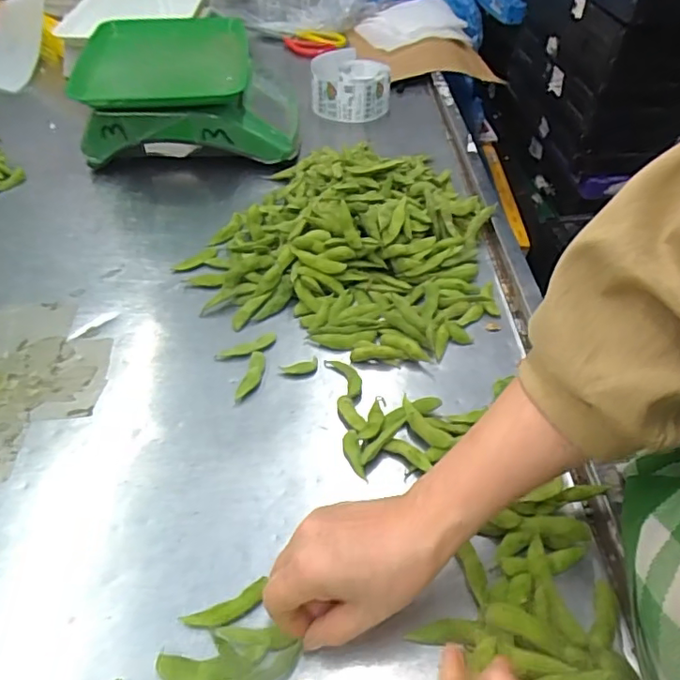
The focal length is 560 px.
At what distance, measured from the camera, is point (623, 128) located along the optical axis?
97.1 centimetres

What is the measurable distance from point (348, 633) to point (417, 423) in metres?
0.182

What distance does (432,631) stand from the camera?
36.2 cm

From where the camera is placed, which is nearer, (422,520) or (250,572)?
(422,520)

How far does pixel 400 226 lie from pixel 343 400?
0.720 feet

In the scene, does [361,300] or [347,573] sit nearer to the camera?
[347,573]

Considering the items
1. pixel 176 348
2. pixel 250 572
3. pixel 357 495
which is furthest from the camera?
pixel 176 348

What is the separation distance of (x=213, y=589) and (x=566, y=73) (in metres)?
1.046

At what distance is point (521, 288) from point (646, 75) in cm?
57.5

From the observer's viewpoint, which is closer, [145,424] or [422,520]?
[422,520]

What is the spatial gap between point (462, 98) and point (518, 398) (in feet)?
3.827

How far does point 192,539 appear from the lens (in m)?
0.411

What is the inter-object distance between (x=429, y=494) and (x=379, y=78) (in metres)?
0.733

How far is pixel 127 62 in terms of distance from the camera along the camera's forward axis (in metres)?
0.777

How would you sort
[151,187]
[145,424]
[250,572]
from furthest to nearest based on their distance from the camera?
[151,187], [145,424], [250,572]

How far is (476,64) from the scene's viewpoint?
43.92 inches

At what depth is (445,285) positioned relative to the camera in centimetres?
60.2

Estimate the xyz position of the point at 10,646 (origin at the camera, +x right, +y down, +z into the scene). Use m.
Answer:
(-0.211, 0.197, 0.362)

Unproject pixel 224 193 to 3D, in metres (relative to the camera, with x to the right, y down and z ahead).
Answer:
(-0.157, -0.199, 0.774)

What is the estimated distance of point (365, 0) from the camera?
1.133 metres

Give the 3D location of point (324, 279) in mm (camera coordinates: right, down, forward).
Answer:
(-16, -64, 594)

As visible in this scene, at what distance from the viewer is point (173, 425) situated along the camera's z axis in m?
0.485

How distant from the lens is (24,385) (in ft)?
1.691
